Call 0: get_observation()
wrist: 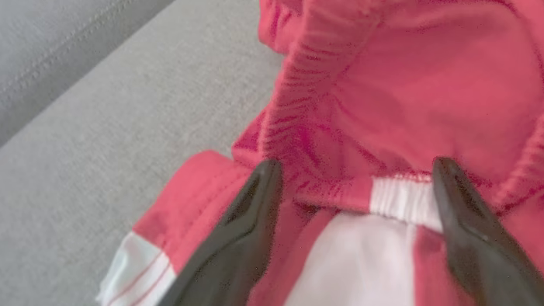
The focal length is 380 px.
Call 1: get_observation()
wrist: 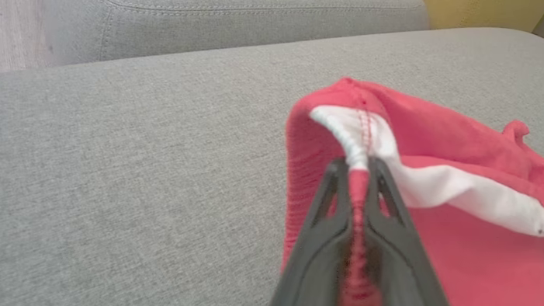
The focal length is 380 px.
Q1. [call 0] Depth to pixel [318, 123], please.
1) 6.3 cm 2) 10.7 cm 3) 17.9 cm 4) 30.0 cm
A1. 2

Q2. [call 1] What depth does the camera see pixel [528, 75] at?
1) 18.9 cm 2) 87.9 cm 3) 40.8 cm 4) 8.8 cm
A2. 3

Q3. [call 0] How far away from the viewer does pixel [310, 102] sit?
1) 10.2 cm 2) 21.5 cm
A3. 1

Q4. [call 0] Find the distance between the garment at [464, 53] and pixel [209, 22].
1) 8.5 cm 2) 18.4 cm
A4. 2

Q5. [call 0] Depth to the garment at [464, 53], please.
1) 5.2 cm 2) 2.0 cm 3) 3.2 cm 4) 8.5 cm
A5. 4

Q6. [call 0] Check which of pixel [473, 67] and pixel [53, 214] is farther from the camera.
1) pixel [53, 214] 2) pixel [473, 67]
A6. 1

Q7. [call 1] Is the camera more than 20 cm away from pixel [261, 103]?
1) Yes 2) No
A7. 1

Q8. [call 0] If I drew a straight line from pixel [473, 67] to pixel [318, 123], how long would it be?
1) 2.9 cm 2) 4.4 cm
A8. 2

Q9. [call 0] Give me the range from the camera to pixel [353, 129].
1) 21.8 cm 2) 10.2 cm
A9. 2

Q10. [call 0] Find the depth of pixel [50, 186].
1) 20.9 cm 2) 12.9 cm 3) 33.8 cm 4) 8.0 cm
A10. 1

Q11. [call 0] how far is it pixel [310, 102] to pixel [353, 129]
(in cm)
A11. 1.4 cm

